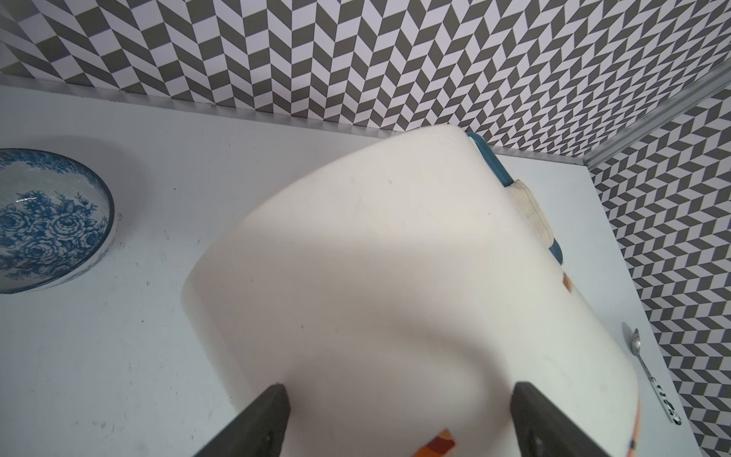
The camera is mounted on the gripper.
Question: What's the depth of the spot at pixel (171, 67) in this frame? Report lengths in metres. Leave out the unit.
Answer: 0.314

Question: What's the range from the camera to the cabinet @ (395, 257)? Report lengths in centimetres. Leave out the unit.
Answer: 10.4

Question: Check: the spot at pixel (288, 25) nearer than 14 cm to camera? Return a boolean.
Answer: False

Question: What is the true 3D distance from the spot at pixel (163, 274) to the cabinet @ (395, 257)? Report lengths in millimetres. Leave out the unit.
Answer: 299

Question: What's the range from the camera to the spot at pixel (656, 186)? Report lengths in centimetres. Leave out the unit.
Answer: 59.1

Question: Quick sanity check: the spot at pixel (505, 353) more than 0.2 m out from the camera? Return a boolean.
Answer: False

